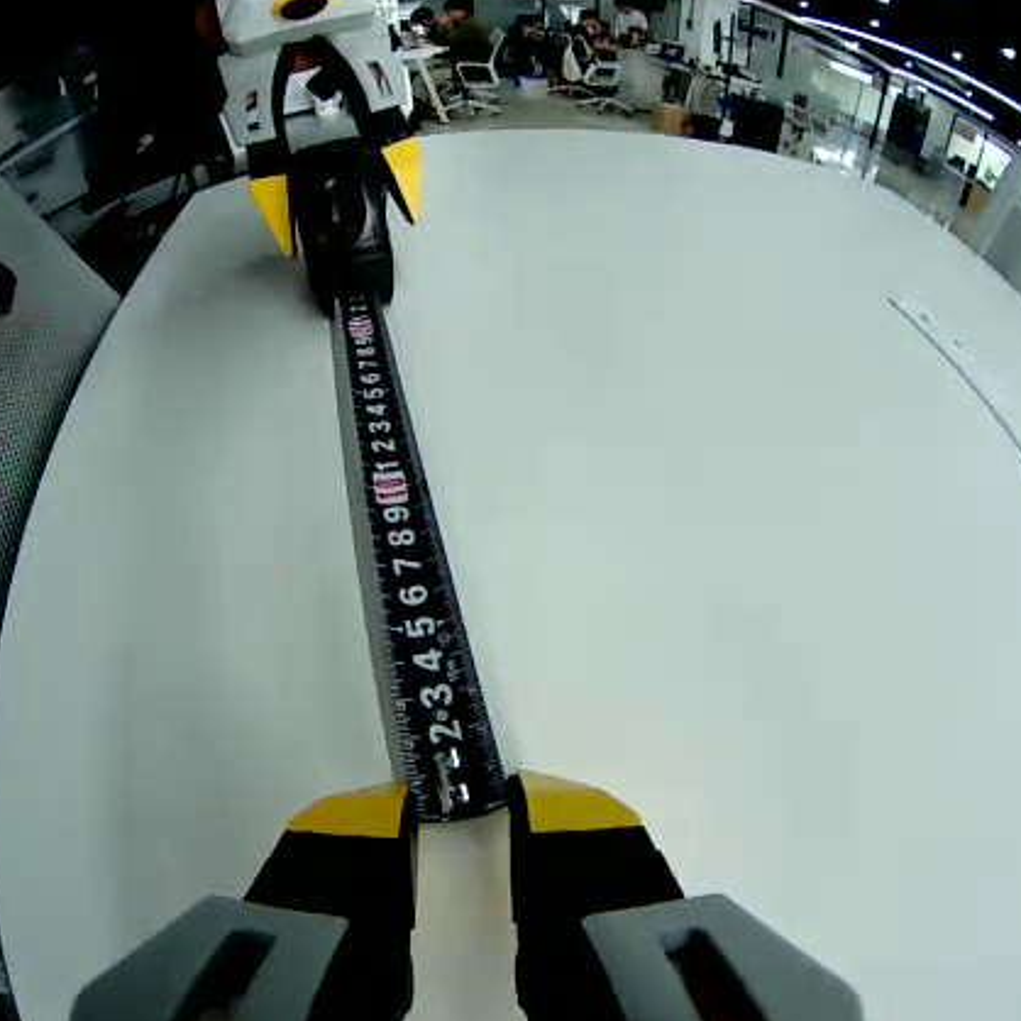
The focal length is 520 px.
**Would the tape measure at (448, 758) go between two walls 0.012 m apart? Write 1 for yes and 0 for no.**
0

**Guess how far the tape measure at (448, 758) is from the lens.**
119 mm

